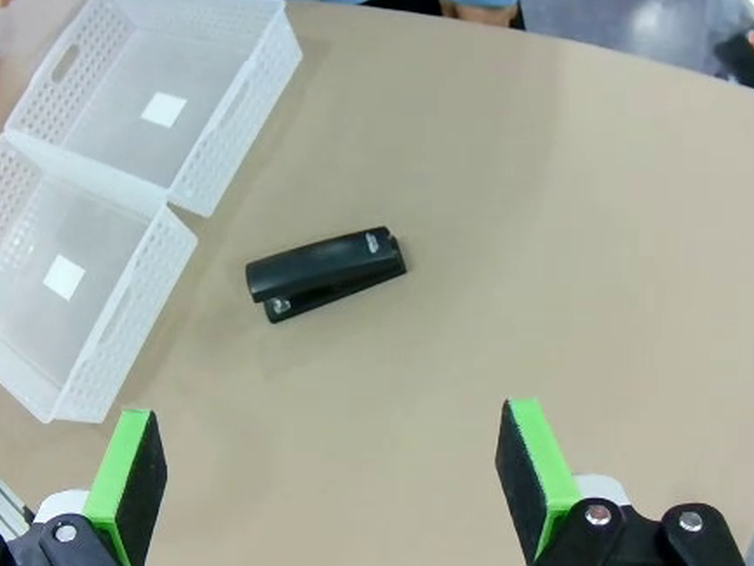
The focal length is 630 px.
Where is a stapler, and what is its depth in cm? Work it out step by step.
Position in the image: (324, 270)
Endpoints: (251, 297), (399, 247)
Apparent span = √((399 - 251)² + (297 - 247)²) = 156 px
True span ≈ 11.6 cm
Distance = focal length · true span / apparent span = 630 · 11.6 / 156 = 46.8 cm
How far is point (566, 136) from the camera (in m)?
0.480
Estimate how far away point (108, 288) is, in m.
0.590
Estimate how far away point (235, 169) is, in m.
0.590
